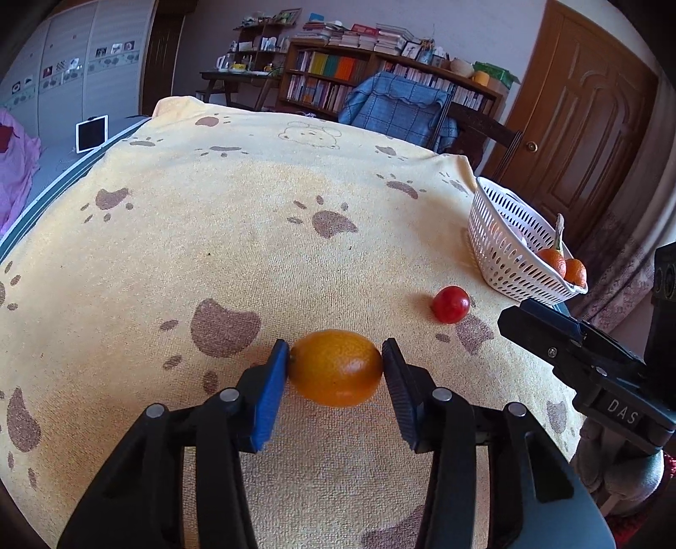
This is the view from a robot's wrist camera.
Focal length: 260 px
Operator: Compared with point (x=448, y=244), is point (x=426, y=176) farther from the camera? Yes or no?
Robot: yes
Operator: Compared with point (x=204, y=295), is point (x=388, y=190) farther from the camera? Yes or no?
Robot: yes
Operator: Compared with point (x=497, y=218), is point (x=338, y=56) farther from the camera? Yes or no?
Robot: yes
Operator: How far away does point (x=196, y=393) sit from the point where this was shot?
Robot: From the lens, point (x=196, y=393) is about 11.0 centimeters away.
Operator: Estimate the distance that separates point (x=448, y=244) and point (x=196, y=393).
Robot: The actual distance between point (x=448, y=244) and point (x=196, y=393) is close to 27.4 centimeters.
